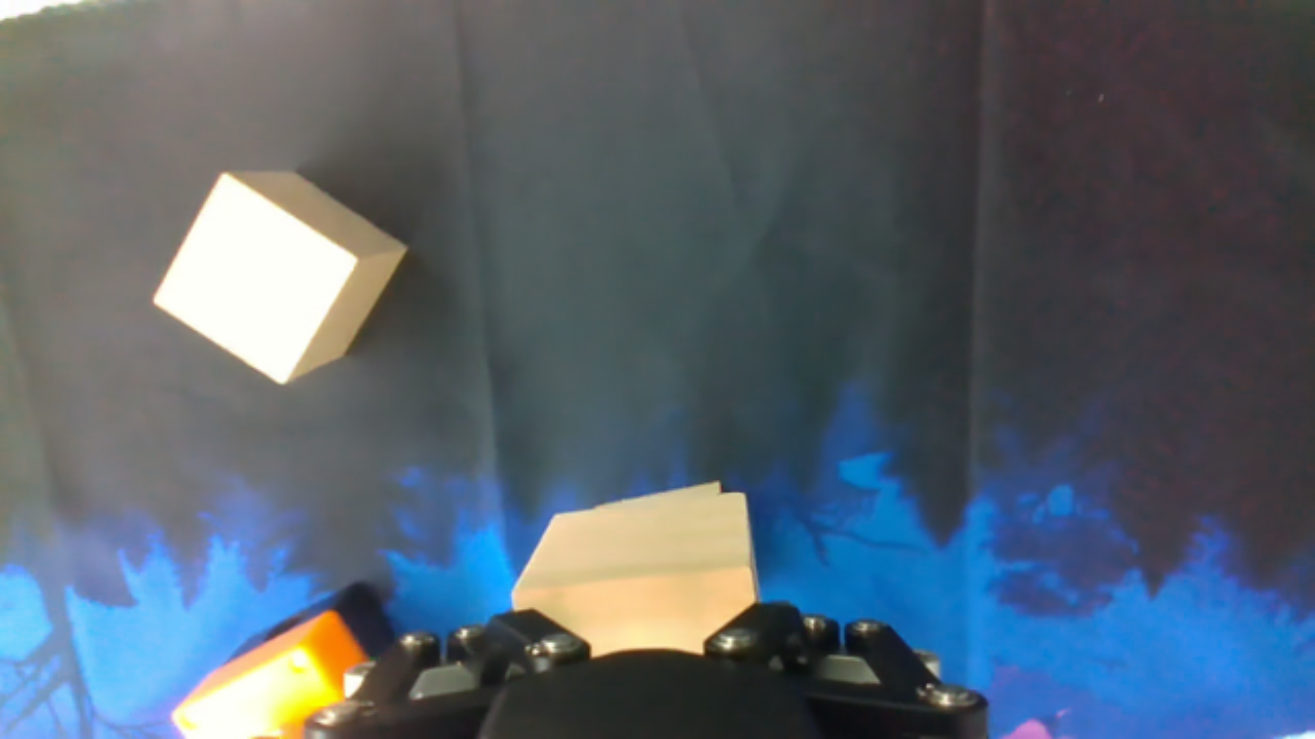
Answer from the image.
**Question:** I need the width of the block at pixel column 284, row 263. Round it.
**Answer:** 3 inches

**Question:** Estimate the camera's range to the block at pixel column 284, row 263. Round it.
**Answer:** 14 inches

